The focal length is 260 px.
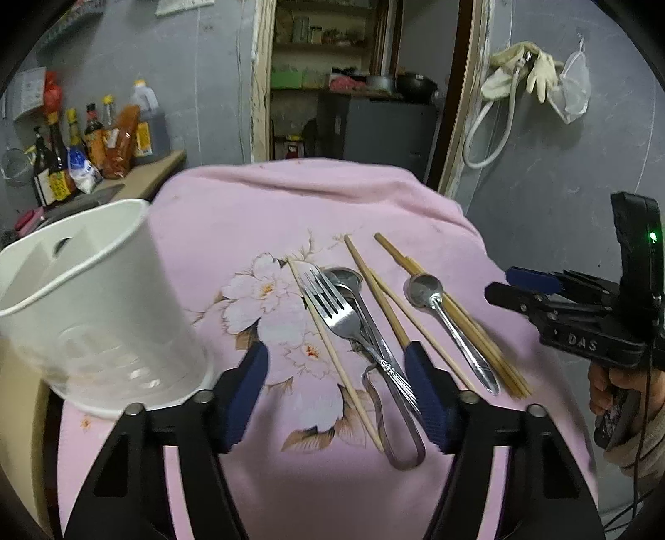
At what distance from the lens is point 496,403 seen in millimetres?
155

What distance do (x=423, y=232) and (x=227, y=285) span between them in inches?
9.62

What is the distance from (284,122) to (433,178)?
51.38 inches

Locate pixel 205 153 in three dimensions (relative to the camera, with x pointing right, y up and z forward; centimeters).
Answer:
(-38.3, 37.8, 62.4)

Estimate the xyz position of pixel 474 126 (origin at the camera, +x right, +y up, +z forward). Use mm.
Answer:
(440, 482, 601)

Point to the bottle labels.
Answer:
(58, 185)

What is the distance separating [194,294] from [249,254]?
7.2 cm

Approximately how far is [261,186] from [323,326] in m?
0.261

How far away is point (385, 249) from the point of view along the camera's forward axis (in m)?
0.287

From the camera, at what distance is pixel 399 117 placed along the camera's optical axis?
1002mm

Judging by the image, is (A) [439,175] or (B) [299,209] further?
(A) [439,175]

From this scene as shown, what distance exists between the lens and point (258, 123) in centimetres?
61.9

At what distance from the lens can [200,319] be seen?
0.639 ft

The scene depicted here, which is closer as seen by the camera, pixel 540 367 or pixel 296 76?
pixel 540 367

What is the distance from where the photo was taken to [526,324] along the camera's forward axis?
0.207 meters

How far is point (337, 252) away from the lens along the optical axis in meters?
0.274

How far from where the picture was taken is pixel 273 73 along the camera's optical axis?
129.6cm

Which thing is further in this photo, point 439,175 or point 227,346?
point 439,175
